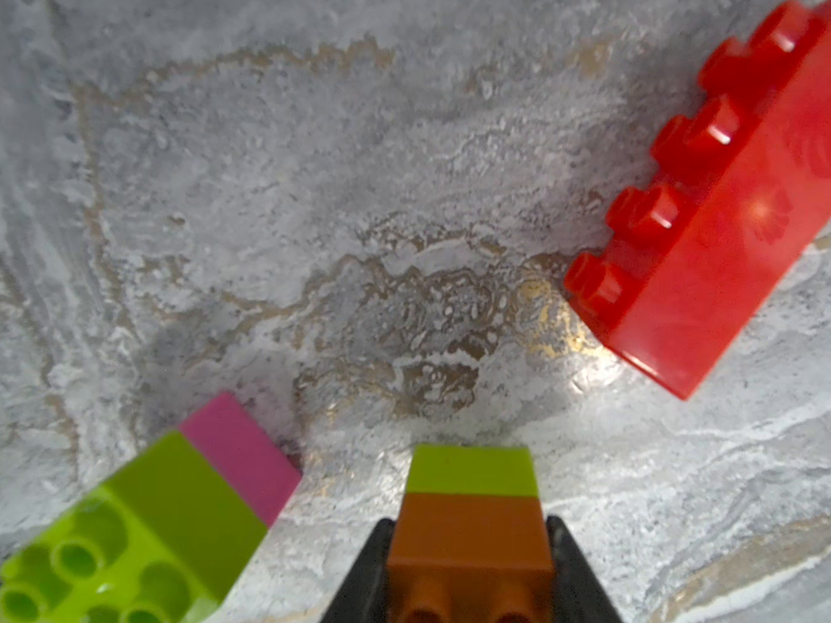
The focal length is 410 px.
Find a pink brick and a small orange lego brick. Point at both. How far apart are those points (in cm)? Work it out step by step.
Pink brick: at (219, 428), depth ≈ 9.8 cm
Small orange lego brick: at (469, 563), depth ≈ 7.2 cm
Gap in the image plane ≈ 6.2 cm
Depth gap = 9.8 - 7.2 = 2.6 cm
Distance = sqrt(gap in the image plane^2 + depth gap^2) = sqrt(6.2^2 + 2.6^2) = 6.7 cm
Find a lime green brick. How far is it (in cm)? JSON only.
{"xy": [138, 561], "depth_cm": 7.5}
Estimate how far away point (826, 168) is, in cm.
6.2
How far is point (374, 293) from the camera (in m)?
0.099
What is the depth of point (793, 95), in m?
0.060
